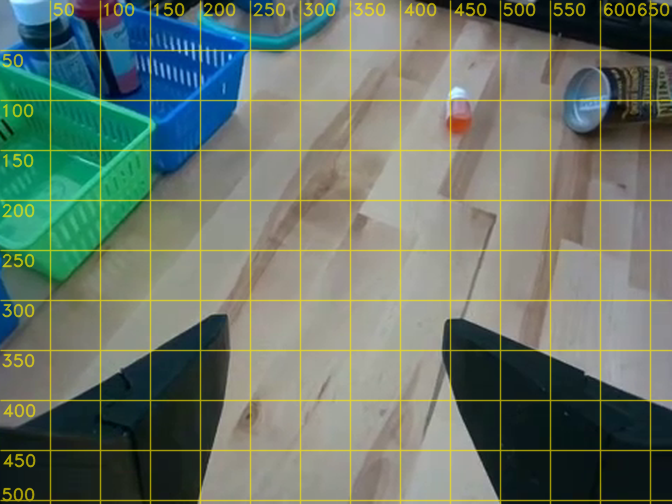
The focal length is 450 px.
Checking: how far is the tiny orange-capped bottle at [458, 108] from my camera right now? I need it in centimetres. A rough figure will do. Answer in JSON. {"value_cm": 37}
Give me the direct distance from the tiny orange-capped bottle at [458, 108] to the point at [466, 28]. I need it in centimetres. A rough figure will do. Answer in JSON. {"value_cm": 16}
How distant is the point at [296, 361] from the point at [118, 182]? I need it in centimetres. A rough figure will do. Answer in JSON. {"value_cm": 15}
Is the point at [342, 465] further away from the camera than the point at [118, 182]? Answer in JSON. {"value": false}
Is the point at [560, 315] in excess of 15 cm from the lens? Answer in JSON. {"value": true}
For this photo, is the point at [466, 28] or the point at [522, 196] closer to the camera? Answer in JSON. {"value": "point at [522, 196]"}
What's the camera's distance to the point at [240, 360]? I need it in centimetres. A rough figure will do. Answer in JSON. {"value_cm": 25}
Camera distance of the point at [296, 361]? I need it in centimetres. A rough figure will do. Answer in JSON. {"value_cm": 25}
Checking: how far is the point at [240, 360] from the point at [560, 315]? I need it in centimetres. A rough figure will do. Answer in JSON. {"value_cm": 19}
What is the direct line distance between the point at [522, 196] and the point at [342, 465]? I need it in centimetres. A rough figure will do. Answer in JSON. {"value_cm": 23}
